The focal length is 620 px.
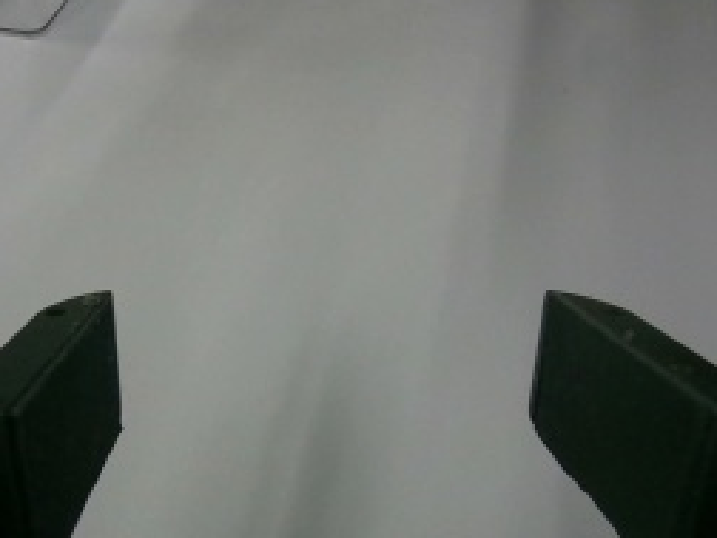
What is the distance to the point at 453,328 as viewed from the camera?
0.205m

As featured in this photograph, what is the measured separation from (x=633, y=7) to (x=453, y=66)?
0.305 ft

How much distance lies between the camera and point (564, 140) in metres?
0.253

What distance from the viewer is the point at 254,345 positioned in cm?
19.7

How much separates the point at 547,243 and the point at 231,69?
15.1 cm

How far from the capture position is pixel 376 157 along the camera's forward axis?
244mm

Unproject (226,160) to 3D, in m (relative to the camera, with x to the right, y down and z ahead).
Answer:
(-0.053, -0.043, 0.240)

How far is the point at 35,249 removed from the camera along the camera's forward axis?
0.699ft

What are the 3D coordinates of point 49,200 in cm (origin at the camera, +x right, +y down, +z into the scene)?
(-11.9, -2.7, 22.6)

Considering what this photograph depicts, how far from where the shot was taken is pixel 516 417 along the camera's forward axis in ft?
0.622

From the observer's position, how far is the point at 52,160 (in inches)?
9.33

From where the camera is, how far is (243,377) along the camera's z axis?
0.191 metres

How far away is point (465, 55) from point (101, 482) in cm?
22.5

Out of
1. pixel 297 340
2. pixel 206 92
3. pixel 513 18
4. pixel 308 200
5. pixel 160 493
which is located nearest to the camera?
pixel 160 493

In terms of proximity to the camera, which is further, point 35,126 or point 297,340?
point 35,126

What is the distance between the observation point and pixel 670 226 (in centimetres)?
23.2

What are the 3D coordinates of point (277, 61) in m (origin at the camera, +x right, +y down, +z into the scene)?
(-0.037, -0.092, 0.274)

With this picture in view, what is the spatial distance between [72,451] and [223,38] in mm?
246

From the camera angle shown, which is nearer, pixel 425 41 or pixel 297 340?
pixel 297 340

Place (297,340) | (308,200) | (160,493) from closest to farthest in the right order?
(160,493) < (297,340) < (308,200)

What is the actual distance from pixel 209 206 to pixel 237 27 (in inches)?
4.21

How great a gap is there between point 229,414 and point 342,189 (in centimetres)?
9.6
